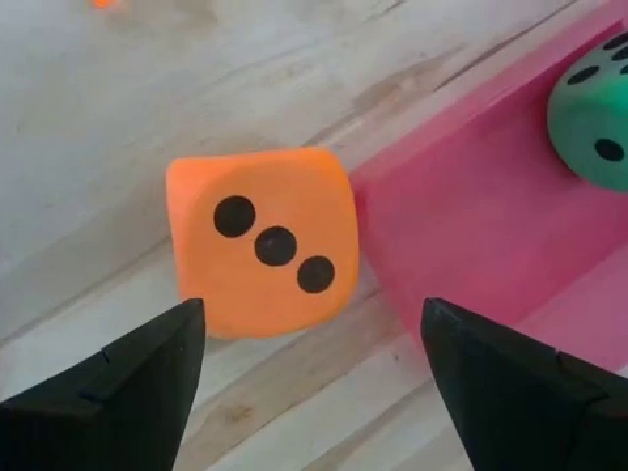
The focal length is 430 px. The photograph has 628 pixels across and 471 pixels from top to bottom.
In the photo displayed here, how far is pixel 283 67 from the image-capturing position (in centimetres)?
24.1

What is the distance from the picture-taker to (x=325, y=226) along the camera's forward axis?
0.183 metres

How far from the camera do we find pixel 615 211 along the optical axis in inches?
13.15

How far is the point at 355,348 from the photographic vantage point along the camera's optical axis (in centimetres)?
29.0

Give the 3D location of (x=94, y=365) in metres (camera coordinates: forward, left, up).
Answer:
(0.065, 0.035, -0.021)

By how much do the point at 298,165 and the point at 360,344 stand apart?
15.8 cm

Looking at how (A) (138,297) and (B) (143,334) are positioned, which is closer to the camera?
(B) (143,334)

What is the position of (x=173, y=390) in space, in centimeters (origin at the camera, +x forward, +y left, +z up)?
(8.0, 2.7, -3.0)

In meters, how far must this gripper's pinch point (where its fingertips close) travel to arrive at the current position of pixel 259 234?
0.071

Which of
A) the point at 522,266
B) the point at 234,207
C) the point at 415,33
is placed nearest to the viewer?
the point at 234,207

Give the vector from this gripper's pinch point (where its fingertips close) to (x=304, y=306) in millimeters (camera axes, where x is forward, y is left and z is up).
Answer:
(76, 5, -11)

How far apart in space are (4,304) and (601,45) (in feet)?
1.300

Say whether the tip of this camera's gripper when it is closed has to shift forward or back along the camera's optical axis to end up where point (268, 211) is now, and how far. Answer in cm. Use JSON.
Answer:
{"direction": "forward", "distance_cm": 6.4}

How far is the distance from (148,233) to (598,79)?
0.274m

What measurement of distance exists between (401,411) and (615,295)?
0.176m

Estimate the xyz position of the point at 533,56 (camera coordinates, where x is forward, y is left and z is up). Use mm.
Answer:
(289, -142, 117)

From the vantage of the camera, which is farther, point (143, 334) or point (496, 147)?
point (496, 147)

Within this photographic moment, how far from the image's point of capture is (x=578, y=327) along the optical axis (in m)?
0.317

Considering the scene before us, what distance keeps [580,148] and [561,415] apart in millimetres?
267

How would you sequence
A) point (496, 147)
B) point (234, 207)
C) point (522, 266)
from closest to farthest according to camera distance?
point (234, 207)
point (496, 147)
point (522, 266)

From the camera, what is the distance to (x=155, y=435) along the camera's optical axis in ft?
0.235

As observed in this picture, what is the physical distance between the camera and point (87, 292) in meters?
0.231

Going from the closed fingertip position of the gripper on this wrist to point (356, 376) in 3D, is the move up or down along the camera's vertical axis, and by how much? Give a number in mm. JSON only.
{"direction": "down", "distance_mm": 77}

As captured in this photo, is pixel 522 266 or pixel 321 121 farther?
pixel 522 266

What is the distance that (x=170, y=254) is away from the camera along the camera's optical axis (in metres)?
0.241

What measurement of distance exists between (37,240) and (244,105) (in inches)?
5.37

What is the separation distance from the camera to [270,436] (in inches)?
11.16
